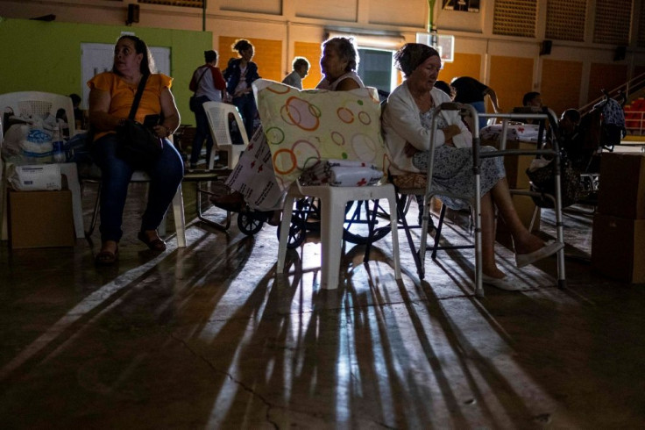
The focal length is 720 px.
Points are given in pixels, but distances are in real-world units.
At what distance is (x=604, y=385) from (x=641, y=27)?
17.3 m

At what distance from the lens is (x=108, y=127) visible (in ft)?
13.1

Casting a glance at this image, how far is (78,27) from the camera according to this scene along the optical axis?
12336mm

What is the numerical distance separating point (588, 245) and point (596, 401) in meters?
2.75

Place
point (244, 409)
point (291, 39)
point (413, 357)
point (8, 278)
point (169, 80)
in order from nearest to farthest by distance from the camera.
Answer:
1. point (244, 409)
2. point (413, 357)
3. point (8, 278)
4. point (169, 80)
5. point (291, 39)

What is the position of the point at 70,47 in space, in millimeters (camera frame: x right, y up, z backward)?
(-4347, 2880, -12344)

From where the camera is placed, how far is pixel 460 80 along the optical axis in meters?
7.03

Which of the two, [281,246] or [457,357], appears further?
[281,246]

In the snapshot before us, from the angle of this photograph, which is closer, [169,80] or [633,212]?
[633,212]

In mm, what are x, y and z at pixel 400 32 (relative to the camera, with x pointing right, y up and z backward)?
(1667, 3928, -15383)

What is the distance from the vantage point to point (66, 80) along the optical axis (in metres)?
12.5

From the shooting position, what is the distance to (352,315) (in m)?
2.93

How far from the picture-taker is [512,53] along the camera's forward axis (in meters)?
16.4

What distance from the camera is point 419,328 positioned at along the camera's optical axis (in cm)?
278

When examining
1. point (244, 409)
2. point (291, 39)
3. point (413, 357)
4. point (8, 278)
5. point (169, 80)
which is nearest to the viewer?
point (244, 409)

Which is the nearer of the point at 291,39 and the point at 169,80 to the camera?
the point at 169,80

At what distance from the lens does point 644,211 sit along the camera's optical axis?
356 cm

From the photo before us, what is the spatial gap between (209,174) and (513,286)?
2133 millimetres

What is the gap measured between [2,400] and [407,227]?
231 cm

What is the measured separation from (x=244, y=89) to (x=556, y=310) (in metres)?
7.32

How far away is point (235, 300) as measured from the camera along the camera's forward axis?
3117mm

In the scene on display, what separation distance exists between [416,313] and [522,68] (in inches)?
578

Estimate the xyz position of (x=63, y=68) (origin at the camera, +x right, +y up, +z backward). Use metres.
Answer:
(-4.48, 2.54, -12.39)
